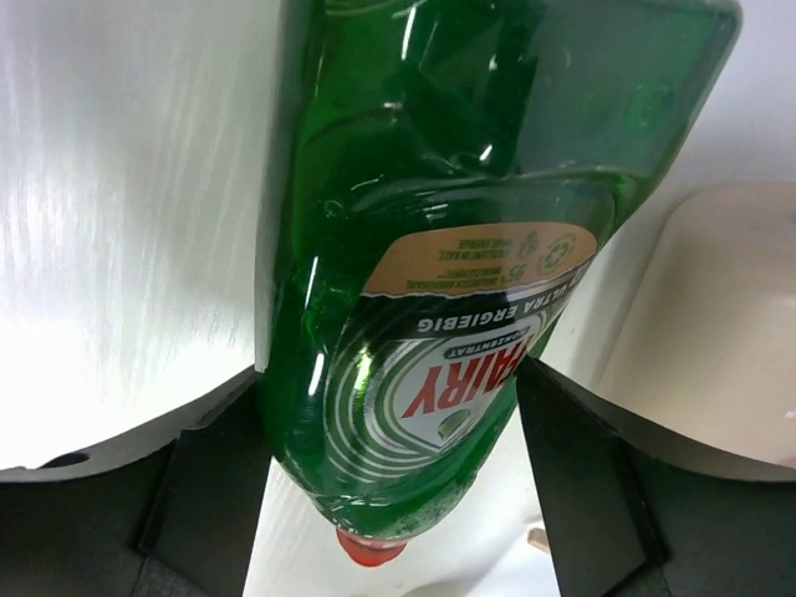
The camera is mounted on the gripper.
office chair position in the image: Office chair not visible
the green bottle @ x=423, y=312 depth value: 3.9 in
